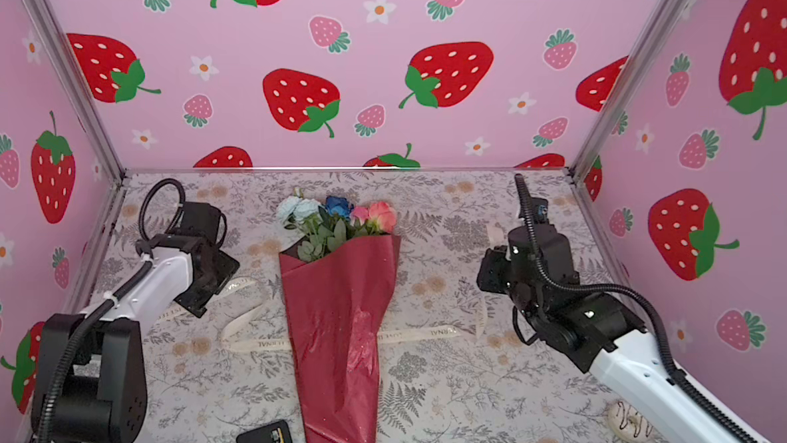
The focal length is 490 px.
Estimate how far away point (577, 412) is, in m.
0.86
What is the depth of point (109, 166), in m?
1.23
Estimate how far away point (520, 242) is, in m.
0.58
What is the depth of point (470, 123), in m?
1.17
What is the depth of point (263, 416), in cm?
86.0
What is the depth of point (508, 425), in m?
0.85
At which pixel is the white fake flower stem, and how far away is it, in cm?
(296, 208), 108.9 cm
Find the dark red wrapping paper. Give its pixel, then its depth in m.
(340, 301), 0.928 m
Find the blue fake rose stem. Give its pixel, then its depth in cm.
(339, 206), 108.0 cm
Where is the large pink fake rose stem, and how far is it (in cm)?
(382, 217), 109.4 cm
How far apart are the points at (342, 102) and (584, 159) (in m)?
0.64
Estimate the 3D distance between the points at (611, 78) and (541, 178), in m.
0.28
